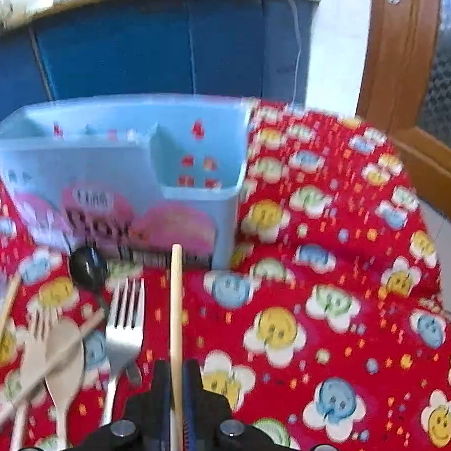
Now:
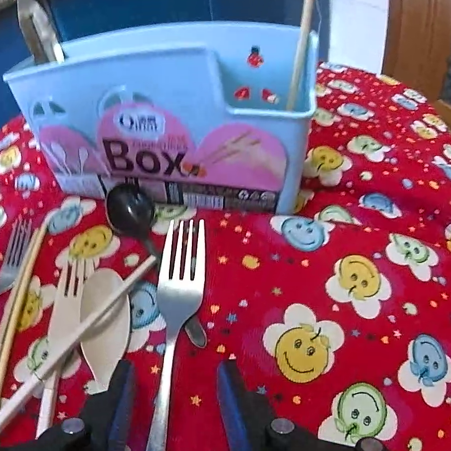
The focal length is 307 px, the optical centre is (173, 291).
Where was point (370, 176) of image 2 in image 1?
[305, 231]
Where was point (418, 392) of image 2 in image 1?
[322, 428]
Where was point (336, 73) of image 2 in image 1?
[296, 118]
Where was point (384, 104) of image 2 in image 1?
[339, 150]
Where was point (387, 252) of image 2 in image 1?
[307, 306]
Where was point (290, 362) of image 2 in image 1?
hidden
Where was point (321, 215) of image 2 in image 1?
[256, 268]
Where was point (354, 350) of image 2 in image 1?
[263, 392]
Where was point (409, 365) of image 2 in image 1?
[315, 405]
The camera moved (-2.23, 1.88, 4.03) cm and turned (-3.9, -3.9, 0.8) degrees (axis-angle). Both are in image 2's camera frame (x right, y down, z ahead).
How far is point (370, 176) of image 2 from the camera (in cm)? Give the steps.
Same point in image 1: (305, 231)
Lens distortion: too large to triangulate
Depth by eye ≈ 18.5 cm
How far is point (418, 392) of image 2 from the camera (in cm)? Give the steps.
Same point in image 1: (322, 428)
Lens distortion: too large to triangulate
Depth by eye ≈ 10.8 cm
